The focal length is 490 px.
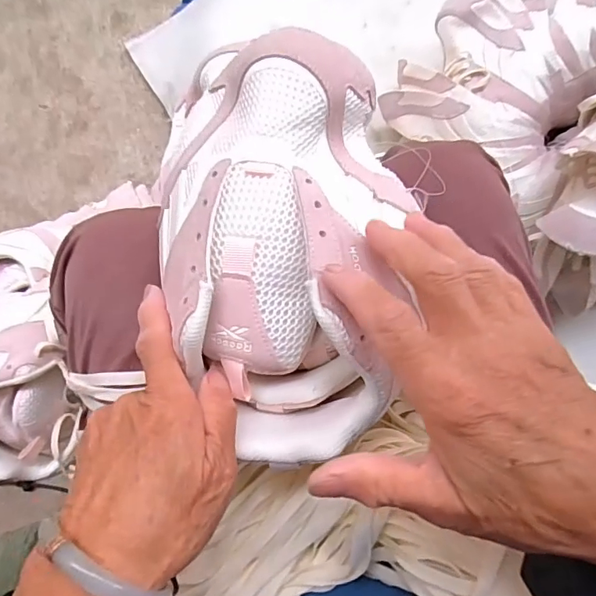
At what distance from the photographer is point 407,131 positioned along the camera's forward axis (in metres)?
0.721

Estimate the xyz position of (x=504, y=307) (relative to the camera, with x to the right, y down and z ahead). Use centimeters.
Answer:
(8.9, 0.4, 21.3)

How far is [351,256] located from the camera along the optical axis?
0.812 ft

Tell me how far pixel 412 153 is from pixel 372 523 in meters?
0.227

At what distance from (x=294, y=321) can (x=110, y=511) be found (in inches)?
4.73

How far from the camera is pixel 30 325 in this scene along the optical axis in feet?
1.447

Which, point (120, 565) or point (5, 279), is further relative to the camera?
point (5, 279)

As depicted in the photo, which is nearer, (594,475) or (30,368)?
(594,475)

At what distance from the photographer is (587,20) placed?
2.254 ft

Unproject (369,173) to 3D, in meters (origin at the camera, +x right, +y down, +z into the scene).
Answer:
(0.042, -0.073, 0.287)

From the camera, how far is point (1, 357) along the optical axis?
423 millimetres

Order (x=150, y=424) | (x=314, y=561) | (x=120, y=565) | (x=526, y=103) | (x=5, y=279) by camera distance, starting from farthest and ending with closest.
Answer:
1. (x=526, y=103)
2. (x=5, y=279)
3. (x=314, y=561)
4. (x=150, y=424)
5. (x=120, y=565)

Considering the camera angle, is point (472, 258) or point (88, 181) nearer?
point (472, 258)

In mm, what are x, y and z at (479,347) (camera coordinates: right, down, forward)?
(71, 20, 194)

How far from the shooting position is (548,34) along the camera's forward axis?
2.202 ft

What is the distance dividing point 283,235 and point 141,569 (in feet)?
0.537

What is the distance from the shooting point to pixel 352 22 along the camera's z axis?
85.1 cm

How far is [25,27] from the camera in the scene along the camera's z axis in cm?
88.8

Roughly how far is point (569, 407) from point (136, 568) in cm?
18.6

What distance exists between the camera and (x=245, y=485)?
310 mm

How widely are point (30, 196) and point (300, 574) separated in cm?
78.0

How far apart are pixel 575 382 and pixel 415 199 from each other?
0.434ft

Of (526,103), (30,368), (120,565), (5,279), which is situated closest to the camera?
(120,565)
